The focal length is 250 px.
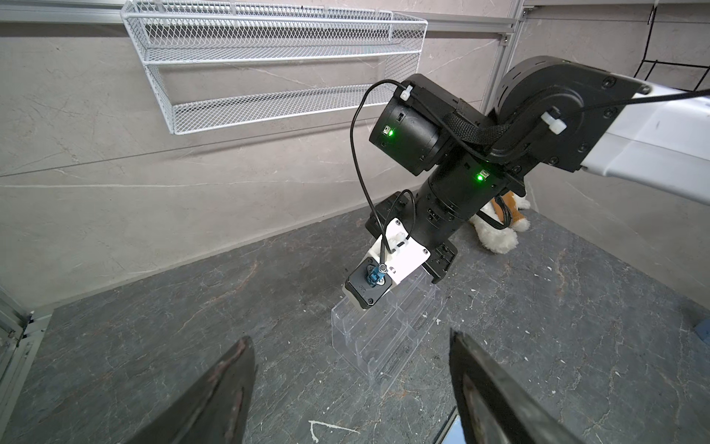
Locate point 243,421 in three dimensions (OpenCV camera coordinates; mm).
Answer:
(-38, 68, 86)

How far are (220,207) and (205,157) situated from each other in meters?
0.109

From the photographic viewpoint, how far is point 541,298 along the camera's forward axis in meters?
0.502

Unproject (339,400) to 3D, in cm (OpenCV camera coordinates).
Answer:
(-2.1, 25.3, 35.7)

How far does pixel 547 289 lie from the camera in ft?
1.698

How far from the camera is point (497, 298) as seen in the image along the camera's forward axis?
499mm

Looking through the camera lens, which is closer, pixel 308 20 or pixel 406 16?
pixel 308 20

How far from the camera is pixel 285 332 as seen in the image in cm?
43.1

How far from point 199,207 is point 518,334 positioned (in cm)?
66.0

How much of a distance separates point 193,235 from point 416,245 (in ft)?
1.661

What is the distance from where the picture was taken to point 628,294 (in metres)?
0.515

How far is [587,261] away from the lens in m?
0.584

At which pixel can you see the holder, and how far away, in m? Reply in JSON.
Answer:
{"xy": [375, 335], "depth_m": 0.432}

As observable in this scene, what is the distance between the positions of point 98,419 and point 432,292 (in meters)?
0.540

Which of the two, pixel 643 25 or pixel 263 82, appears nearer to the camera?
pixel 263 82

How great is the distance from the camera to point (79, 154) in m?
0.397

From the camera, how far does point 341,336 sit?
412 mm

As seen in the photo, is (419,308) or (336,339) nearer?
(336,339)
